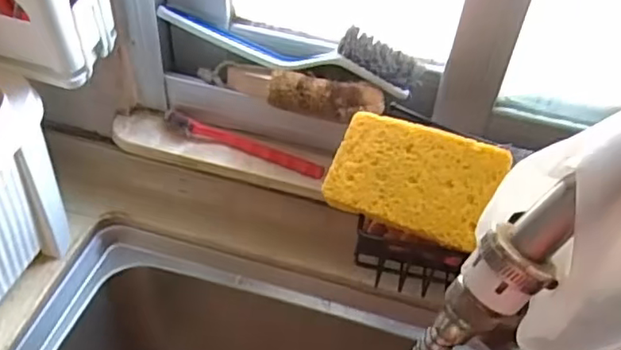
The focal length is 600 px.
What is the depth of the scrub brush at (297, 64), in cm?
56.6
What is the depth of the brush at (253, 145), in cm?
58.9
